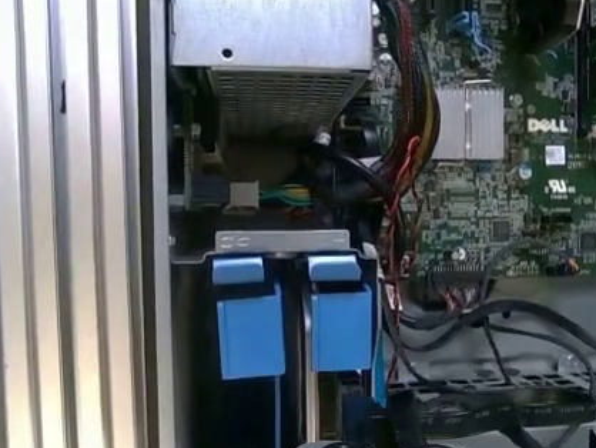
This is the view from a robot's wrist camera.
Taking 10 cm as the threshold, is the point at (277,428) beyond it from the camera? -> Yes
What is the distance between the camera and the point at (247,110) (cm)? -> ~24.1 cm
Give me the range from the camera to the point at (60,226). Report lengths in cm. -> ~32.2 cm
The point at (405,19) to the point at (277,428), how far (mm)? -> ~186 mm
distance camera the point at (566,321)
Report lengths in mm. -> ~342 mm
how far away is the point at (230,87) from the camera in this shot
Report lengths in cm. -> ~19.8 cm
